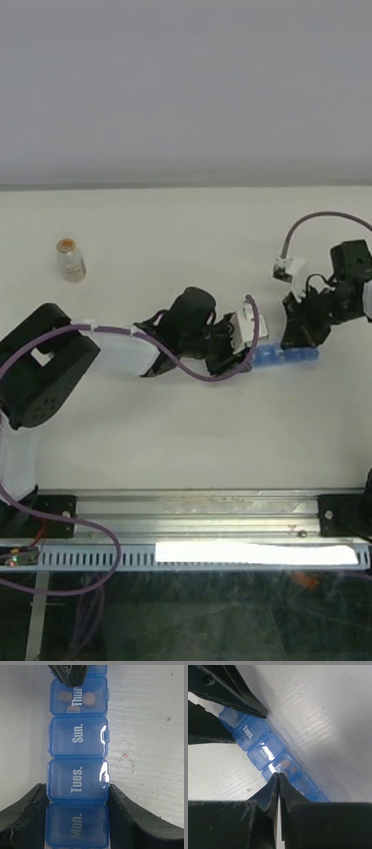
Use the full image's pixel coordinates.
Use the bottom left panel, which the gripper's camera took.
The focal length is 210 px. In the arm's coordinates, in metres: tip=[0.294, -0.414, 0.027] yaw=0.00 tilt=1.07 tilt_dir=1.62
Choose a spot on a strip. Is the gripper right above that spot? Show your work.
Strip: at (78, 737)
Where the gripper would land: (78, 789)
Error right in the picture ≈ 0.001 m
Error up in the picture ≈ 0.032 m
Picture right, in the arm's axes = (cos(yaw), sin(yaw)) = (cos(0.00), sin(0.00)) = (1.000, 0.000)
Picture up, in the arm's axes = (-sin(yaw), cos(yaw)) = (0.000, 1.000)
Move = error right × picture right + error up × picture up = 0.001 × (1.000, 0.000) + 0.032 × (0.000, 1.000) = (0.001, 0.032) m
Goal = tip + move = (0.294, -0.414) + (0.001, 0.032) = (0.295, -0.382) m
Distance to move = √(0.001² + 0.032²) = 0.032 m
Lined up (within 0.02 m)? 0.032 ≥ 0.02, so no
